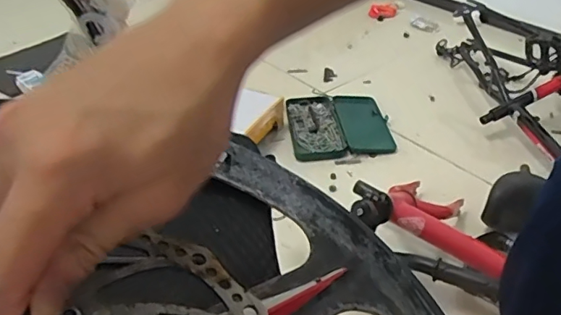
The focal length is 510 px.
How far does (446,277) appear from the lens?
656 millimetres

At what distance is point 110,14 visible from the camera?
1.261 feet

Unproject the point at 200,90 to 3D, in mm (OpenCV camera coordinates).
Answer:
(-31, -27, 205)

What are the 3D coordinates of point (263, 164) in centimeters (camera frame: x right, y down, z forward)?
(-1.2, 0.5, 38.0)

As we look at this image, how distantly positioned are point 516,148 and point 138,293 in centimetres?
119.8

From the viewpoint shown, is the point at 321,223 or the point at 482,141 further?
the point at 482,141

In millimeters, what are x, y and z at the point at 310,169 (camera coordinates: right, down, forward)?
(71, 25, 1139)

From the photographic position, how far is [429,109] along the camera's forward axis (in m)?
1.333

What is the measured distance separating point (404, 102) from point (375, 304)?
1.090 m

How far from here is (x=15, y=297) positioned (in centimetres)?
17.3

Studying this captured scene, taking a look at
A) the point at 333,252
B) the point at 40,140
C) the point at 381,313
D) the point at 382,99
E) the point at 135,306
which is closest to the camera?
the point at 40,140

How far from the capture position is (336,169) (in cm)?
113.6

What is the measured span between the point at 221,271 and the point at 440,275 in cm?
47.6

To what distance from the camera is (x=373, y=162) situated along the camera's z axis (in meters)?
1.157

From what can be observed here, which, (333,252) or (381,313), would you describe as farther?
(333,252)

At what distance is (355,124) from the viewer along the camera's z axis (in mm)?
1251

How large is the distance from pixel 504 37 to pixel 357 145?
935 millimetres

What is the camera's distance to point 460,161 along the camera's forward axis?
124.1 centimetres

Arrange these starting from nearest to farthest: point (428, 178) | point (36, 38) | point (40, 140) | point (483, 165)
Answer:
point (40, 140), point (428, 178), point (483, 165), point (36, 38)

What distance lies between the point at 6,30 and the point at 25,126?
1.661 meters

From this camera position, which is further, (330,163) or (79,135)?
(330,163)

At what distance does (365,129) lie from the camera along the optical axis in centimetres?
124.8

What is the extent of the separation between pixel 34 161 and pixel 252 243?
7.19 inches
